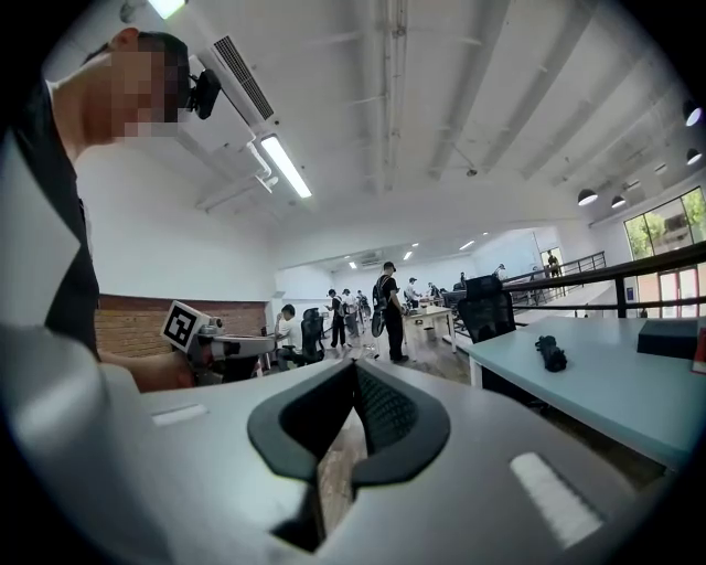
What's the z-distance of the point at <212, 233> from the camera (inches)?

87.0 inches.

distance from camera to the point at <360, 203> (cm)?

352.6 centimeters.

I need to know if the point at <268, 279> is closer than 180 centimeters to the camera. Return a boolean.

False

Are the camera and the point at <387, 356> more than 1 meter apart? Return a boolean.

True

